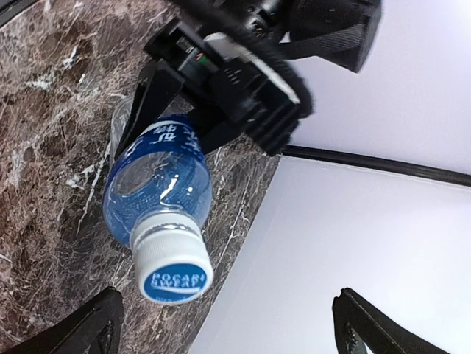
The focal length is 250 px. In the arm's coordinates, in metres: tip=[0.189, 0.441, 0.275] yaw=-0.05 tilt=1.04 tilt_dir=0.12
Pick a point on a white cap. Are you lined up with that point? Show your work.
White cap: pixel (172, 265)
Going straight down, the gripper lands at: (31, 190)
Gap right in the image ≈ -0.015 m, ignoring height (the point only appears right of the landing spot because of the viewpoint)
Gap up in the image ≈ 0.025 m, ignoring height (the point only appears below the landing spot because of the viewpoint)
Image right, in the arm's axes = (cos(yaw), sin(yaw)) = (cos(-0.05), sin(-0.05)) = (0.999, -0.050)
Image up, in the arm's axes = (-sin(yaw), cos(yaw)) = (0.050, 0.999)
Move = gap right × image right + gap up × image up = -0.015 × (0.999, -0.050) + 0.025 × (0.050, 0.999) = (-0.014, 0.026) m
Target = tip + move = (0.189, 0.441) + (-0.014, 0.026) = (0.175, 0.467) m
Distance to move = √((-0.014)² + 0.026²) = 0.030 m
Lined up (within 0.02 m)? 0.030 ≥ 0.02, so no
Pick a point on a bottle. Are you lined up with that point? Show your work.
Bottle: pixel (157, 197)
Going straight down, the gripper lands at: (31, 190)
Gap right in the image ≈ 0.007 m
Gap up in the image ≈ 0.037 m, ignoring height (the point only appears below the landing spot because of the viewpoint)
Image right, in the arm's axes = (cos(yaw), sin(yaw)) = (cos(-0.05), sin(-0.05)) = (0.999, -0.050)
Image up, in the arm's axes = (-sin(yaw), cos(yaw)) = (0.050, 0.999)
Move = gap right × image right + gap up × image up = 0.007 × (0.999, -0.050) + 0.037 × (0.050, 0.999) = (0.009, 0.037) m
Target = tip + move = (0.189, 0.441) + (0.009, 0.037) = (0.198, 0.478) m
Distance to move = √(0.009² + 0.037²) = 0.038 m
Lined up (within 0.02 m)? 0.038 ≥ 0.02, so no
